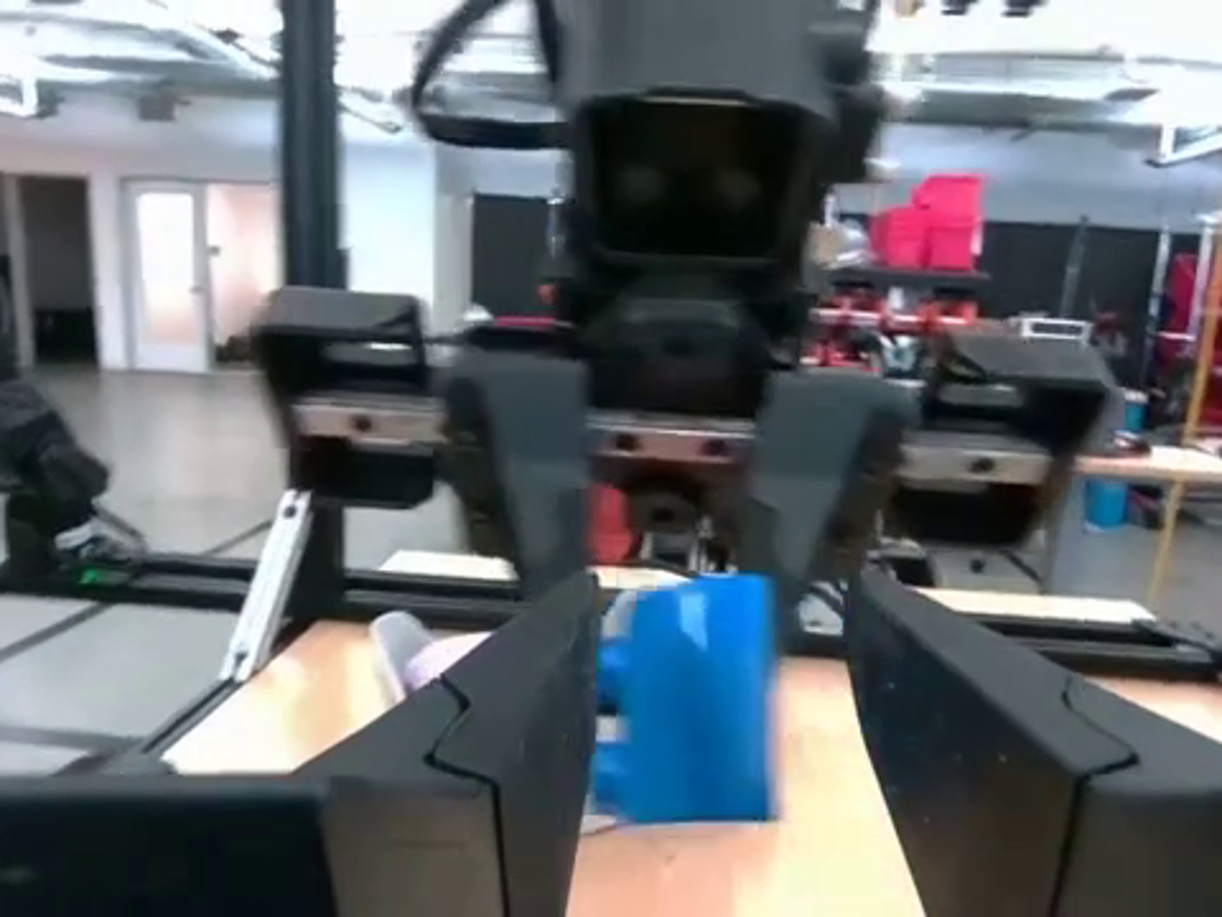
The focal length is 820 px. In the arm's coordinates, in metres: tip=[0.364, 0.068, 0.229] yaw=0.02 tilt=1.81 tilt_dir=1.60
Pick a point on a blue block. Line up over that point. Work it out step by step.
Blue block: pixel (691, 666)
Going straight down, the gripper lands at: (717, 643)
Gap right in the picture: about -0.003 m
Gap up in the picture: about 0.000 m
Picture right, in the arm's axes = (cos(yaw), sin(yaw)) = (cos(0.02), sin(0.02)) = (1.000, 0.020)
Picture up, in the arm's axes = (-sin(yaw), cos(yaw)) = (-0.020, 1.000)
Move = gap right * picture right + gap up * picture up = -0.003 * (1.000, 0.020) + 0.000 * (-0.020, 1.000) = (-0.003, 0.000) m
Goal = tip + move = (0.364, 0.068) + (-0.003, 0.000) = (0.361, 0.068) m
Distance to move = sqrt((-0.003)^2 + 0.000^2) = 0.003 m
Already lined up (within 0.02 m)? 0.003 < 0.02, so yes
